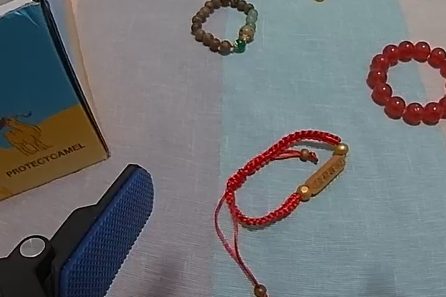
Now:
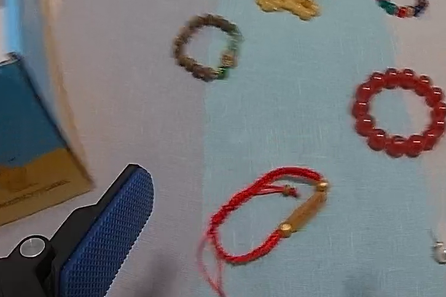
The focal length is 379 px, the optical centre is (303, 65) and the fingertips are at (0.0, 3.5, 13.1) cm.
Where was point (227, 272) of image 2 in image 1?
[244, 235]
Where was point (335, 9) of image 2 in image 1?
out of view
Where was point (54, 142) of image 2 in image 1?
[72, 98]
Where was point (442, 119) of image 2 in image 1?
out of view
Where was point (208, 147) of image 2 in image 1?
[227, 115]
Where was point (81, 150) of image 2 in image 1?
[97, 118]
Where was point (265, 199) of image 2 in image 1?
[283, 164]
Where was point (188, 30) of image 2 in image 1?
[207, 10]
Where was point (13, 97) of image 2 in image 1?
[33, 43]
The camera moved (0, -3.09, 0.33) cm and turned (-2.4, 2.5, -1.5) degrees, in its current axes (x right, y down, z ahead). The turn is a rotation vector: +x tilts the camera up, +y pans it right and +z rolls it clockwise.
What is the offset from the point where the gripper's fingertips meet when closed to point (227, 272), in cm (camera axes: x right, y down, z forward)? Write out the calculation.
Same point in image 1: (244, 235)
Lens distortion: too large to triangulate
Depth ≈ 18.0 cm
Right of the camera ≈ -4.1 cm
Down from the camera ≈ 11.2 cm
Offset = (right, down, depth) - fingertips = (-4.1, 11.2, 18.0) - (0.0, 3.5, 13.1) = (-4.1, 7.7, 4.9) cm
If I closed now, would that point be between the fingertips? no
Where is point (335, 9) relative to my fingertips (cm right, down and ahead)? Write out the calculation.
Same point in image 1: out of view, so can't triangulate
Depth ≈ 34.0 cm
Right of the camera = (x - centre x) · depth / focal length = (335 - 303) · 34.0 / 379 = 2.9 cm
Down from the camera = (y - centre y) · depth / focal length = (9 - 65) · 34.0 / 379 = -5.0 cm
Offset = (right, down, depth) - fingertips = (2.9, -5.0, 34.0) - (0.0, 3.5, 13.1) = (2.9, -8.5, 20.9) cm
If I closed now, would that point be between the fingertips? no
